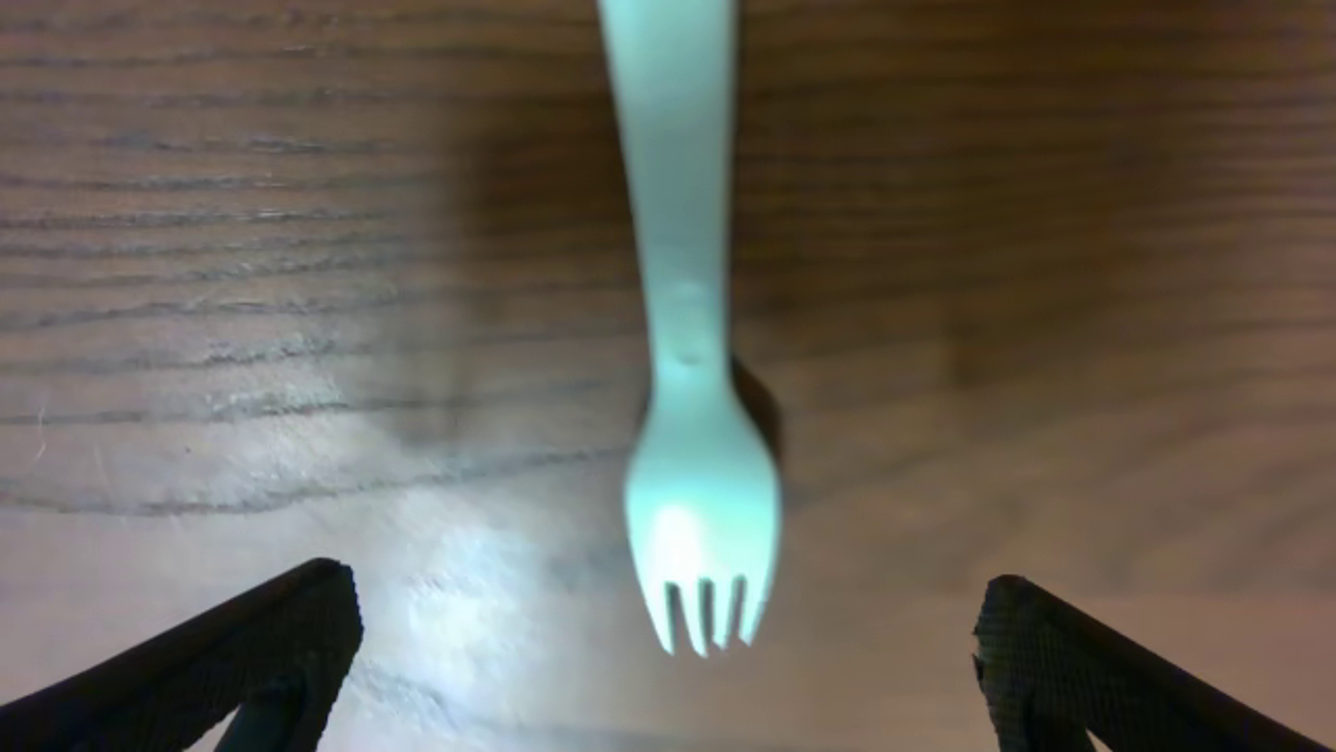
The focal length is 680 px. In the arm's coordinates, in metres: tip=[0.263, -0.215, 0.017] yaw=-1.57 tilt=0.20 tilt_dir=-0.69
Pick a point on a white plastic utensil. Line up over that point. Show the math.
White plastic utensil: pixel (702, 477)
Spot straight below the gripper: (643, 531)
Offset right in the image ≈ 0.010 m
Offset up in the image ≈ 0.010 m
Image right, in the arm's axes = (cos(yaw), sin(yaw)) = (cos(-1.57), sin(-1.57)) = (0.001, -1.000)
Image up, in the arm's axes = (-sin(yaw), cos(yaw)) = (1.000, 0.001)
Move = offset right × image right + offset up × image up = 0.010 × (0.001, -1.000) + 0.010 × (1.000, 0.001) = (0.010, -0.010) m
New position = tip + move = (0.263, -0.215) + (0.010, -0.010) = (0.273, -0.225) m
Distance to move = √(0.010² + (-0.010)²) = 0.014 m
Lined up before the move (within 0.02 m)? 0.014 < 0.02, so yes
